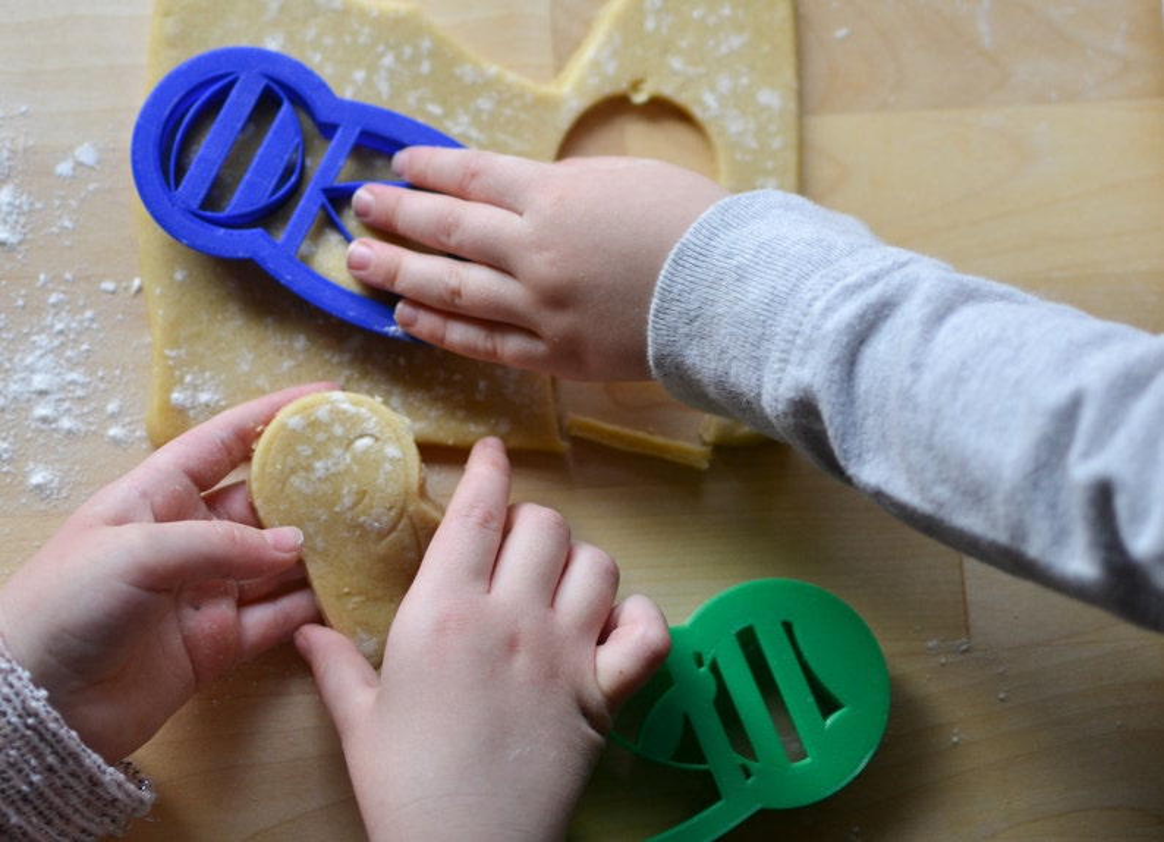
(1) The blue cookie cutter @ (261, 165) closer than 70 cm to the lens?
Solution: yes
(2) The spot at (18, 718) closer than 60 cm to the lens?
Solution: yes
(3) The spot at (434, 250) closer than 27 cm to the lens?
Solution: no
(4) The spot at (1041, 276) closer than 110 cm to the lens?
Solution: yes
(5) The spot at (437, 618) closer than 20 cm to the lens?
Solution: no
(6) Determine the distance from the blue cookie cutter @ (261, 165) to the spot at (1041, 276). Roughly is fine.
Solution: 23 cm
